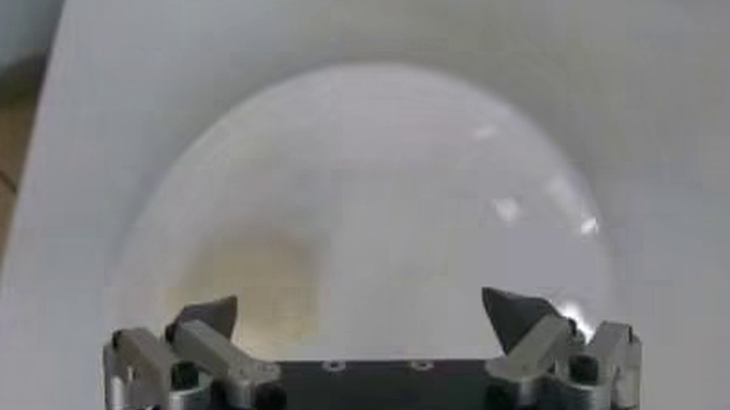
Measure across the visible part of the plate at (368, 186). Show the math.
True span ≈ 28.2 cm
Opposite edges: (142, 212), (596, 212)
Span in pixels = 596 − 142 = 454 px
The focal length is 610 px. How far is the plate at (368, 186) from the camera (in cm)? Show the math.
Depth = focal length × true span / span in pixels = 610 × 28.2 / 454 = 37.9 cm
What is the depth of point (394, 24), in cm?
39.2
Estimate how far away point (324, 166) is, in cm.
37.7
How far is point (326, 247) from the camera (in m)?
0.379
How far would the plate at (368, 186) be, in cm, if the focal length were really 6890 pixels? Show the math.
Depth = focal length × true span / span in pixels = 6890 × 28.2 / 454 = 428.0 cm
